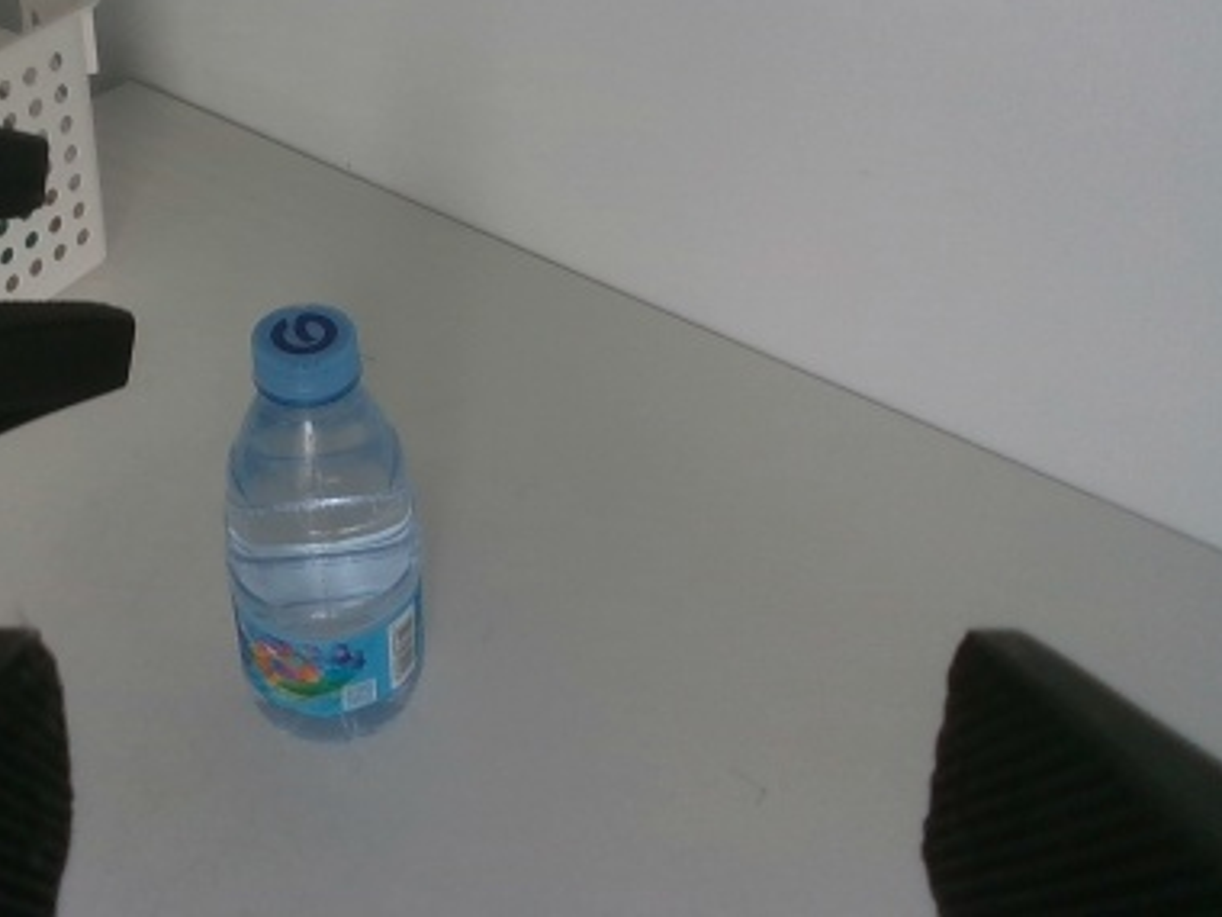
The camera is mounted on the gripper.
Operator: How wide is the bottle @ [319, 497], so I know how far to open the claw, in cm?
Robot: 6.0 centimetres.
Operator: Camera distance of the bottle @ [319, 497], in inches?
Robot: 17.3 inches.
